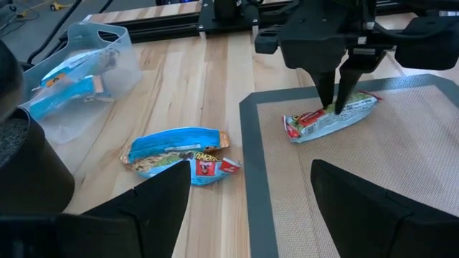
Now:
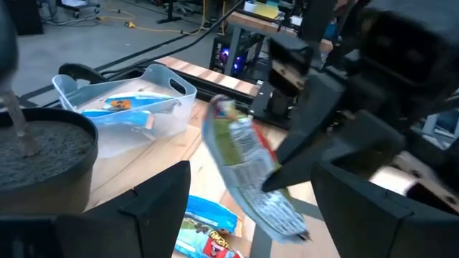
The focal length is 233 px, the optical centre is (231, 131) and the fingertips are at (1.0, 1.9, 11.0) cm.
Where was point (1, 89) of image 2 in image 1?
out of view
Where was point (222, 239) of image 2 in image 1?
[209, 156]
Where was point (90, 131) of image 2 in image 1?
[24, 116]
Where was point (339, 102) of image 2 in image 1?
out of view
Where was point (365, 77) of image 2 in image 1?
out of view
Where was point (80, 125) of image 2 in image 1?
[14, 116]
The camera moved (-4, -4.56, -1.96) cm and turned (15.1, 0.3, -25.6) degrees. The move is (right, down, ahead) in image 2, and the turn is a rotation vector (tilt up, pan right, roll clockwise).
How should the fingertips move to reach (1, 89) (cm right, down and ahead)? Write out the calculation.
Same point in image 1: out of view, so can't triangulate
Depth by eye ≈ 18.7 cm
Right of the camera ≈ -18.7 cm
Down from the camera ≈ -3.4 cm
From the fingertips = (right, down, depth) - fingertips = (-18.7, -3.4, 18.7) - (1.0, 1.9, 11.0) = (-19.7, -5.3, 7.7) cm
Would closing now pinch that exact spot? no
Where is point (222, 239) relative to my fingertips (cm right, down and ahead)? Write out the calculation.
Same point in image 1: (209, 156)
Lens distortion: small
Corrected for the turn = (209, 156) rotated by (-15.1, -0.3, 25.6) degrees = (183, 206)
Shift in x = 183 - 222 = -39 px
Pixels from centre = 183 - 231 = -48 px
Depth = (focal length · move right - pixels from centre · move ahead) / shift = (233 · (-4) - (-48) · (-1.96)) / (-39) = (-932 - 94.08) / (-39) = -1026.08 / (-39) = 26.3 cm
Right of the camera ≈ -1.0 cm
Down from the camera ≈ 12.4 cm
From the fingertips = (right, down, depth) - fingertips = (-1.0, 12.4, 26.3) - (1.0, 1.9, 11.0) = (-2.0, 10.5, 15.3) cm
Would closing now pinch that exact spot? no
